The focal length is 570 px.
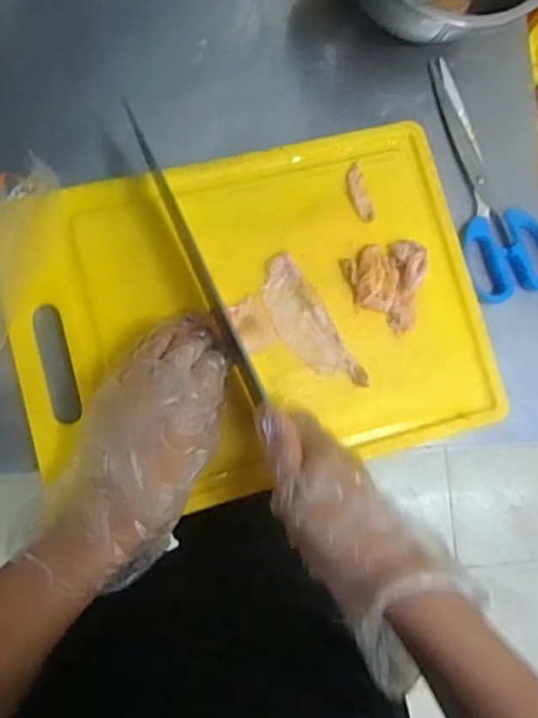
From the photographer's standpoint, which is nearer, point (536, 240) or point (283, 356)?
point (283, 356)

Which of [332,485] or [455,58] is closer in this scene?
[332,485]

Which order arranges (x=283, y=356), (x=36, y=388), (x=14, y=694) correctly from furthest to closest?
1. (x=283, y=356)
2. (x=36, y=388)
3. (x=14, y=694)

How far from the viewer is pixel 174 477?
0.346 meters

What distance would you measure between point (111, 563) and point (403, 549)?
16.5 centimetres

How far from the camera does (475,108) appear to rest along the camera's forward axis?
493mm

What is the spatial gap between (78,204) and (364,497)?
27.3 centimetres

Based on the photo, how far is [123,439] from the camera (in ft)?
1.087

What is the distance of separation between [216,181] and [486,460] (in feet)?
3.770

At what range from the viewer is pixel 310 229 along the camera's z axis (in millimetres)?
440

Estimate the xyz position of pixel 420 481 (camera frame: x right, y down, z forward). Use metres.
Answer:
(0.334, 0.273, 1.354)

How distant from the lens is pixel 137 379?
34.8 cm

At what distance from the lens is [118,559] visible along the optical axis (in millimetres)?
333

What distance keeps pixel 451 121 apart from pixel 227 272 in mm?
238

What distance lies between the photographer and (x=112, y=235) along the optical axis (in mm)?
401

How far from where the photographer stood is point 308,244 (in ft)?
1.441

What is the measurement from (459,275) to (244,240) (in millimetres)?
174

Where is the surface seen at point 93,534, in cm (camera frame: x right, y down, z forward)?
(-10.4, 10.2, 33.0)

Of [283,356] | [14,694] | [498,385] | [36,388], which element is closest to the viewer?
[14,694]

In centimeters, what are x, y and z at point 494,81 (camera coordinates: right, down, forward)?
(18.6, -23.2, 49.3)

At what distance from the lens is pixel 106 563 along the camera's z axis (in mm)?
331

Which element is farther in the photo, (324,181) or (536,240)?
(536,240)
